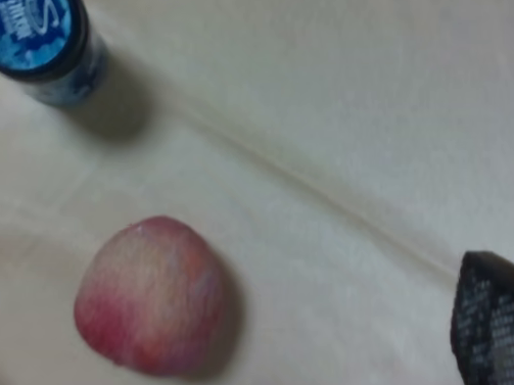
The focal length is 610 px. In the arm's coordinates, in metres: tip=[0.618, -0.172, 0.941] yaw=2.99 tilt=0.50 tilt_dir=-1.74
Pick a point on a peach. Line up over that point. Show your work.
Peach: pixel (151, 295)
Spot straight below the gripper: (201, 252)
Error right in the picture ≈ -0.022 m
Error up in the picture ≈ -0.017 m
Picture right, in the arm's axes = (cos(yaw), sin(yaw)) = (cos(2.99), sin(2.99)) = (-0.989, 0.151)
Picture up, in the arm's axes = (-sin(yaw), cos(yaw)) = (-0.151, -0.989)
Move = error right × picture right + error up × picture up = -0.022 × (-0.989, 0.151) + (-0.017) × (-0.151, -0.989) = (0.024, 0.013) m
Target = tip + move = (0.618, -0.172) + (0.024, 0.013) = (0.642, -0.159) m
Length of the move = √(0.024² + 0.013²) = 0.027 m
Lined up before moving (within 0.02 m)? 0.027 ≥ 0.02, so no
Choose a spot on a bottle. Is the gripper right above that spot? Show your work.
Bottle: pixel (30, 22)
Spot straight below the gripper: (201, 252)
Error right in the picture ≈ -0.069 m
Error up in the picture ≈ 0.096 m
Picture right, in the arm's axes = (cos(yaw), sin(yaw)) = (cos(2.99), sin(2.99)) = (-0.989, 0.151)
Picture up, in the arm's axes = (-sin(yaw), cos(yaw)) = (-0.151, -0.989)
Move = error right × picture right + error up × picture up = -0.069 × (-0.989, 0.151) + 0.096 × (-0.151, -0.989) = (0.054, -0.105) m
Target = tip + move = (0.618, -0.172) + (0.054, -0.105) = (0.672, -0.277) m
Length of the move = √(0.054² + (-0.105)²) = 0.118 m
Lined up (within 0.02 m)? 0.118 ≥ 0.02, so no
